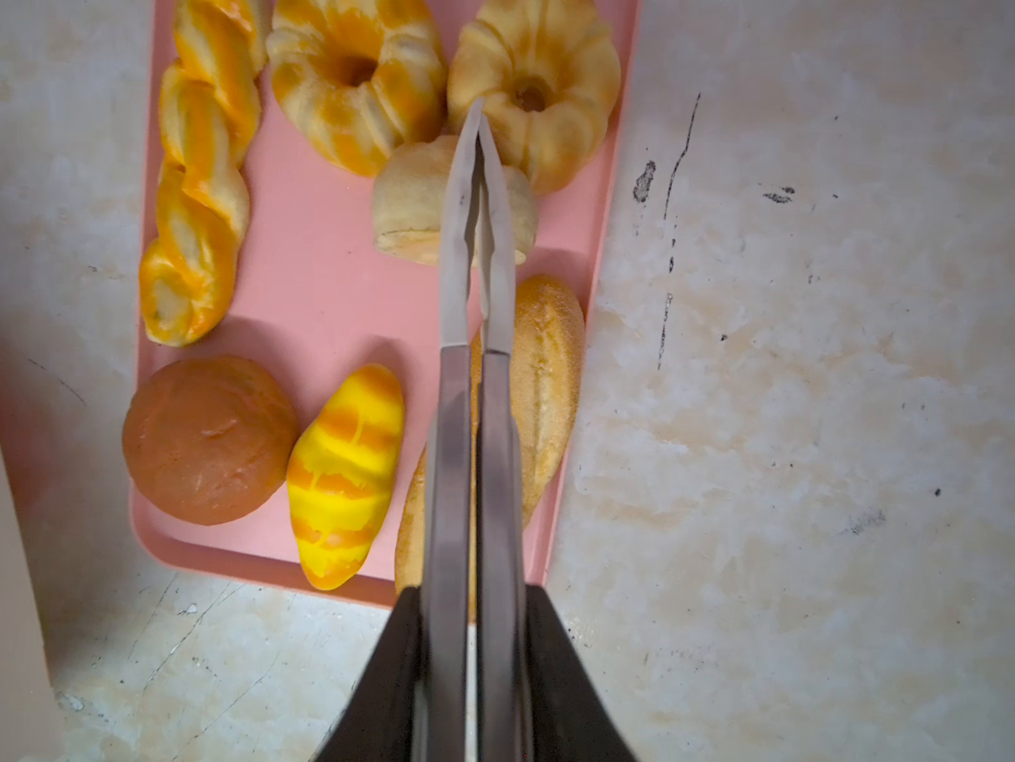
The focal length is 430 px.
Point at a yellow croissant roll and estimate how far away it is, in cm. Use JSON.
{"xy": [347, 451], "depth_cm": 23.3}
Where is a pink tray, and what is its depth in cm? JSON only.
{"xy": [322, 324], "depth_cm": 26.0}
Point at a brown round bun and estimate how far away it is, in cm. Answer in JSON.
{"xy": [212, 421], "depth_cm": 22.5}
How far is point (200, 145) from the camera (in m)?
0.23
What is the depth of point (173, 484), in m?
0.23
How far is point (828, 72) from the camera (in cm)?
23.2
